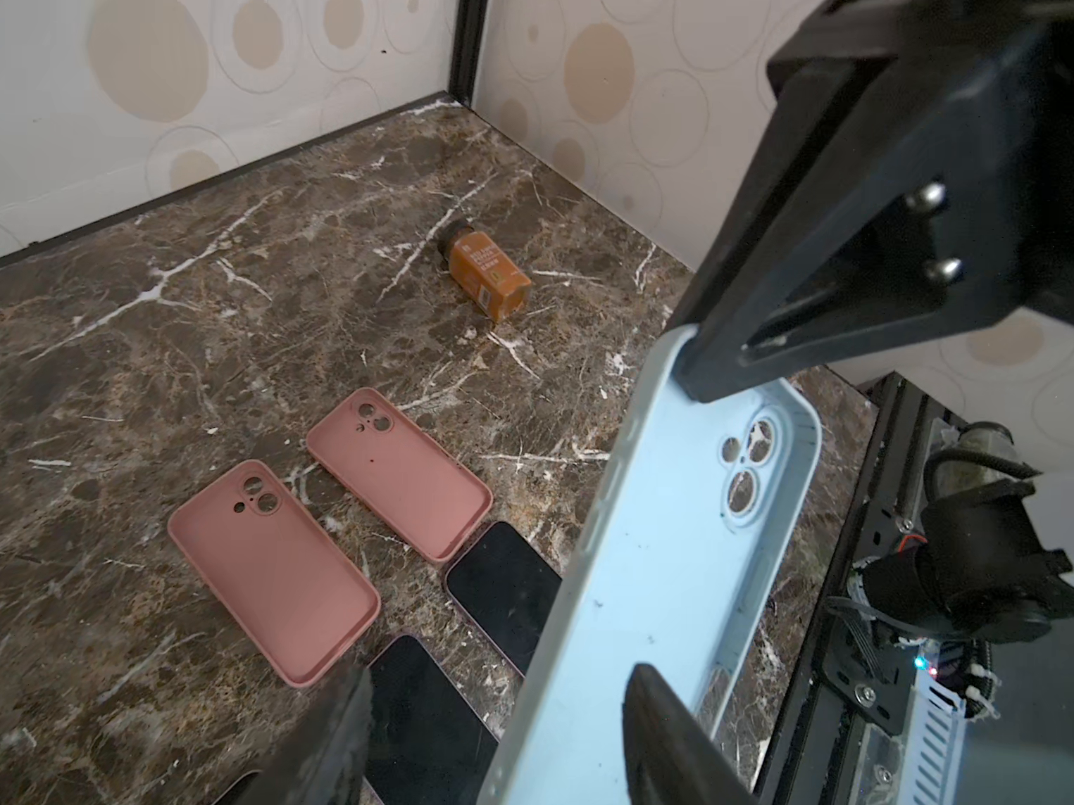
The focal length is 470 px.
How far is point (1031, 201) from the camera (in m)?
0.10
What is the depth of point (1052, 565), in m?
0.29
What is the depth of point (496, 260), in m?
0.48
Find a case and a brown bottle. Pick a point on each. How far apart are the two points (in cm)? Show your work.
Case: pixel (652, 586), depth ≈ 14.6 cm
Brown bottle: pixel (486, 274), depth ≈ 47.0 cm
Offset across the image ≈ 19.3 cm
Depth offset = 47.0 − 14.6 = 32.4 cm
Total distance = √(offset across the image² + depth offset²) = √(19.3² + 32.4²) = 37.7 cm
